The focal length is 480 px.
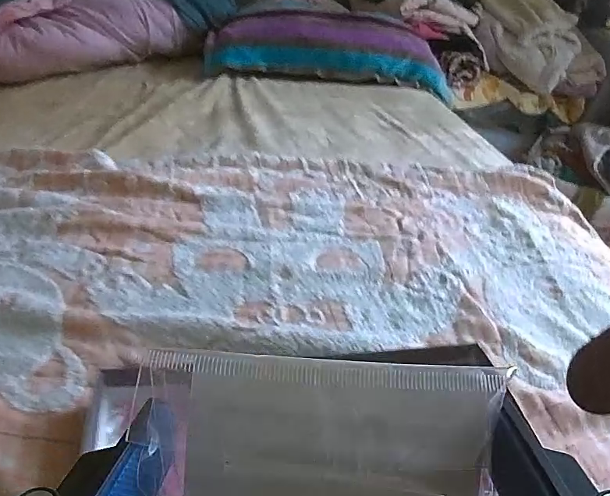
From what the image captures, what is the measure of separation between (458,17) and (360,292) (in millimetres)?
1396

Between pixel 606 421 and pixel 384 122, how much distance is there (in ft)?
2.344

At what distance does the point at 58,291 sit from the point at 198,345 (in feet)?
0.524

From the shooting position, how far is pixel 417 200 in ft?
2.160

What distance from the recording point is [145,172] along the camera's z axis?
60.5cm

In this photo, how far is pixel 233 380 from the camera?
103mm

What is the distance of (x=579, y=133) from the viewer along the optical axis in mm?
1471

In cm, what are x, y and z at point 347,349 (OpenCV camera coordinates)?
(3.6, 8.6, 39.9)

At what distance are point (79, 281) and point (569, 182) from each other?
1447mm

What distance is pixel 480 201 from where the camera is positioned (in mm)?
684

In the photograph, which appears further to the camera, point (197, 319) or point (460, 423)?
point (197, 319)

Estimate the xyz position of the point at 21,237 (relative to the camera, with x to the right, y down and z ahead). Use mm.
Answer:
(-324, -18, 482)

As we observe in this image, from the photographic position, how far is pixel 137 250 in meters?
0.488

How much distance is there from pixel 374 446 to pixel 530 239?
1.927 feet

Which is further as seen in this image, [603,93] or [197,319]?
[603,93]

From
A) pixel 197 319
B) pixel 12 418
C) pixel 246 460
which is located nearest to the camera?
pixel 246 460

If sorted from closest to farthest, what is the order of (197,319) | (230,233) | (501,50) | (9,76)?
(197,319)
(230,233)
(9,76)
(501,50)

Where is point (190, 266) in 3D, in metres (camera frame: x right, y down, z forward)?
(-0.116, 0.018, 0.478)

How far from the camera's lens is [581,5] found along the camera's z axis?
1.606 m

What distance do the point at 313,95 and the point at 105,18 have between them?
22.49 inches

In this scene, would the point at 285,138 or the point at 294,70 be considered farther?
the point at 294,70

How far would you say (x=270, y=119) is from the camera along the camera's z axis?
0.860 metres

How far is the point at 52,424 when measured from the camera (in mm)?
302
